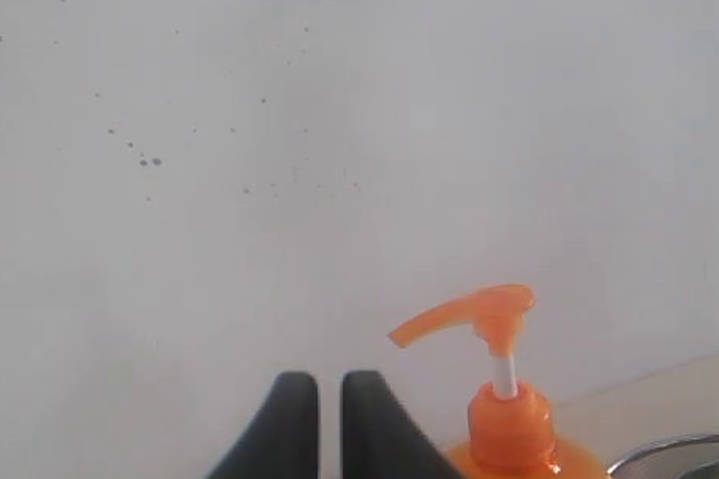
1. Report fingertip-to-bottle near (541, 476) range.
approx. 25.2 cm
